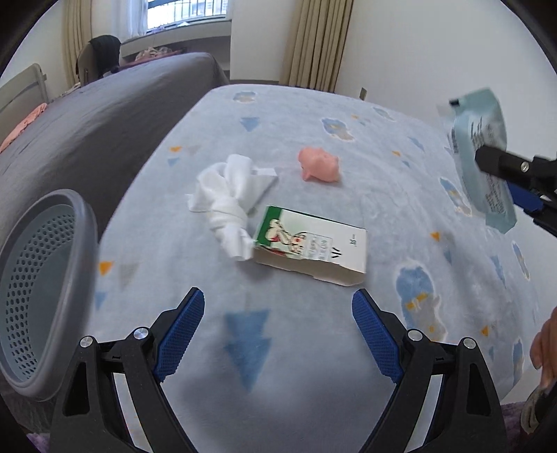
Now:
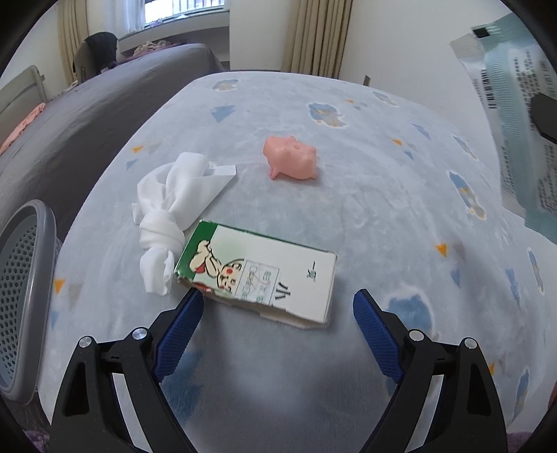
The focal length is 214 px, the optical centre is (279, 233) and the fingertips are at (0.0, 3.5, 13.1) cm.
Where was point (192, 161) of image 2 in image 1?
[242, 162]
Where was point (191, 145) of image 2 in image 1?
[230, 149]
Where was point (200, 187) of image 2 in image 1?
[254, 182]
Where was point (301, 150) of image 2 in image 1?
[329, 158]
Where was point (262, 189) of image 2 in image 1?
[299, 188]
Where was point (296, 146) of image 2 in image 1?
[325, 156]
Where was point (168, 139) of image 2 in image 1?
[206, 143]
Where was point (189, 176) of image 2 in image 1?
[244, 174]
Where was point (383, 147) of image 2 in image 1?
[386, 158]
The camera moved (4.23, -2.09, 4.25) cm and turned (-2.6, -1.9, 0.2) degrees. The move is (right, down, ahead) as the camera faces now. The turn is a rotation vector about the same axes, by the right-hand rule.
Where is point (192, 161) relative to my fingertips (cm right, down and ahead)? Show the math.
Same point in image 1: (242, 162)
Lens distortion: too large to triangulate
Estimated depth ≈ 15.7 cm
Right of the camera ≈ -7.0 cm
Down from the camera ≈ -5.9 cm
From the fingertips = (right, down, depth) - fingertips = (-7.0, -5.9, 15.7) - (0.0, 3.5, 13.1) = (-7.0, -9.4, 2.6) cm
Would closing now pinch that exact spot? no
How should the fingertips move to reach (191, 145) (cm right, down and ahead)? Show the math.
Same point in image 1: (230, 149)
Lens distortion: too large to triangulate
Estimated depth ≈ 20.7 cm
Right of the camera ≈ -9.7 cm
Down from the camera ≈ -9.7 cm
From the fingertips = (right, down, depth) - fingertips = (-9.7, -9.7, 20.7) - (0.0, 3.5, 13.1) = (-9.7, -13.2, 7.6) cm
Would closing now pinch that exact spot? no
